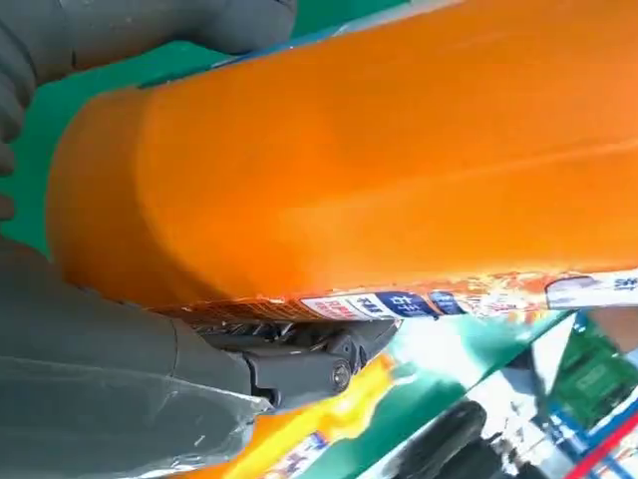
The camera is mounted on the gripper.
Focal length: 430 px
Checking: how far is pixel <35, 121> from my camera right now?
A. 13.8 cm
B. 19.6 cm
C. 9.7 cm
B
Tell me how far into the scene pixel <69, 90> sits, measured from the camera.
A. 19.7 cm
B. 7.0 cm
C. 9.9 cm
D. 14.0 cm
A
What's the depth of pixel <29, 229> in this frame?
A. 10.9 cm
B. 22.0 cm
B
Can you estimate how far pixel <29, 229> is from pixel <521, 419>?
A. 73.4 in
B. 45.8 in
B
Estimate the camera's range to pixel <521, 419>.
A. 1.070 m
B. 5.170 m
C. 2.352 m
A
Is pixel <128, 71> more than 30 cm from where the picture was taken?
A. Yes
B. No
B
